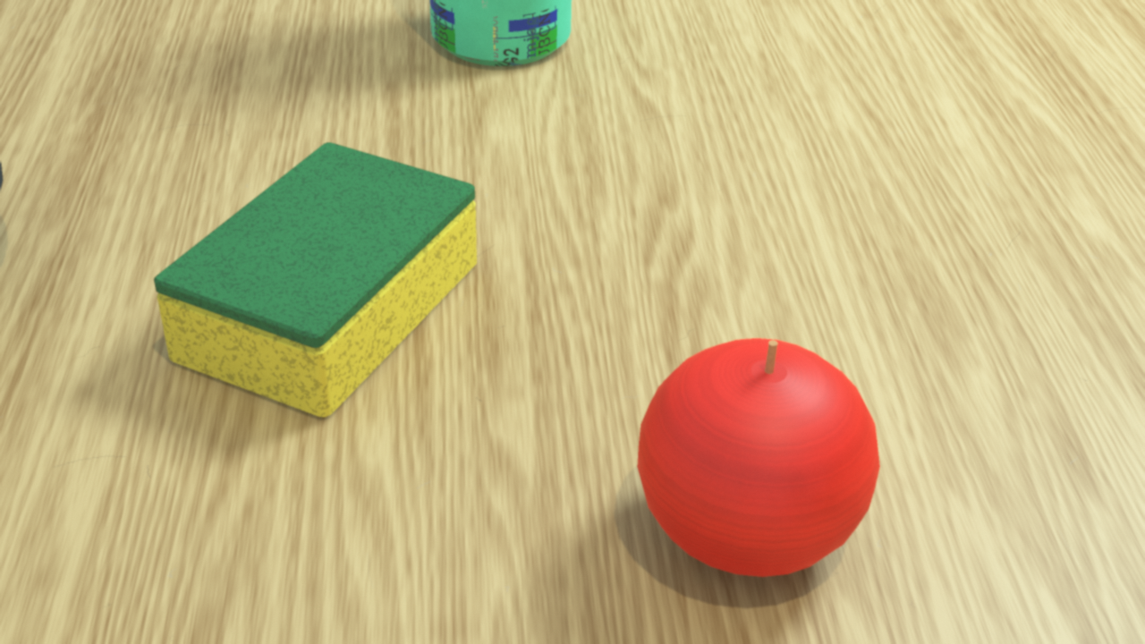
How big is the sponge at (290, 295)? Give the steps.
Physical span ≈ 11.0 cm
Endpoints: (213, 375), (415, 167)
Apparent span = √((415 − 213)² + (375 − 167)²) = 290 px
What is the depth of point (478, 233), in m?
0.558
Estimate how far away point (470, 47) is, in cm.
66.1
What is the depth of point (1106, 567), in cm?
42.4
